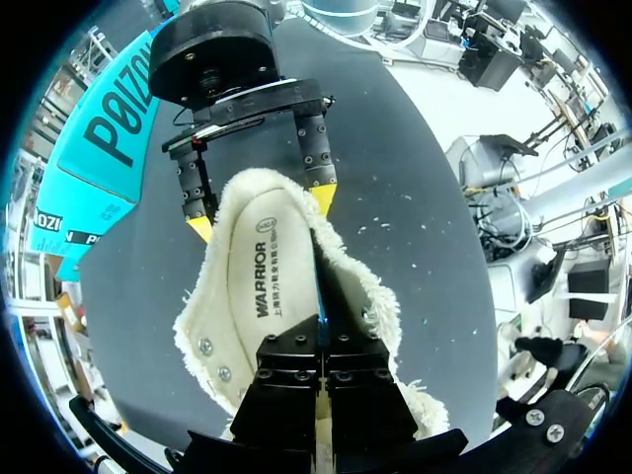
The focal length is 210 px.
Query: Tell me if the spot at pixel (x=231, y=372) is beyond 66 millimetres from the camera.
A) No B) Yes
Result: B
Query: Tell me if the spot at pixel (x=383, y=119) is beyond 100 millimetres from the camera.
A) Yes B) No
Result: A
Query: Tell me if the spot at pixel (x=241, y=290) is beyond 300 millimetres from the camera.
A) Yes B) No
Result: B
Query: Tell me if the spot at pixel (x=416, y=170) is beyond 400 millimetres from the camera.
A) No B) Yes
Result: A
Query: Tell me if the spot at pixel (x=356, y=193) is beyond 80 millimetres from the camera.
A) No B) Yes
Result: B
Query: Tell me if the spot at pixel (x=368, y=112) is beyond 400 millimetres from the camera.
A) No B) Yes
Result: A
